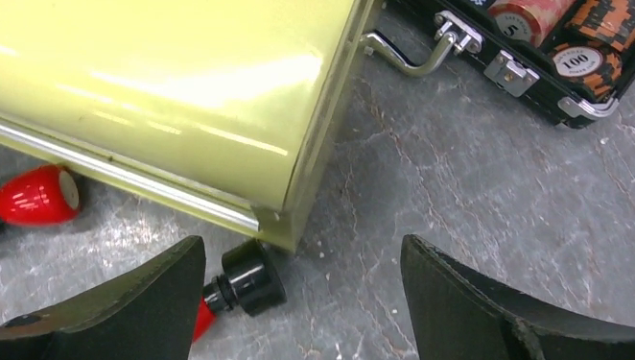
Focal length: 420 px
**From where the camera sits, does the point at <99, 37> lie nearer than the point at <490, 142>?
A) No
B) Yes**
B

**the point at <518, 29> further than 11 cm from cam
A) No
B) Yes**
B

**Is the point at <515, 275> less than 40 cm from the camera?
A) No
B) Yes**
B

